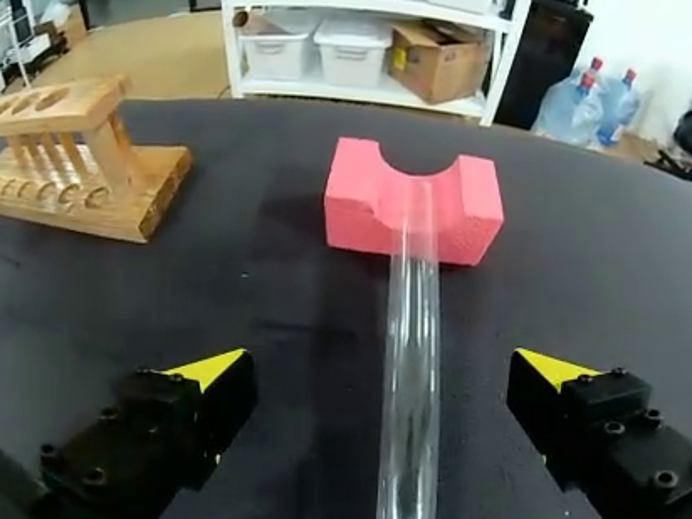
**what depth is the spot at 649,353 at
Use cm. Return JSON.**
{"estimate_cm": 14.5}

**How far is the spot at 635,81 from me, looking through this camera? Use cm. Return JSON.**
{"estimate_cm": 136.3}

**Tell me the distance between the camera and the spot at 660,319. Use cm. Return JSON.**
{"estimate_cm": 15.6}

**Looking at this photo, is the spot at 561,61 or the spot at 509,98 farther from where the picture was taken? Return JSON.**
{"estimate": "spot at 509,98"}

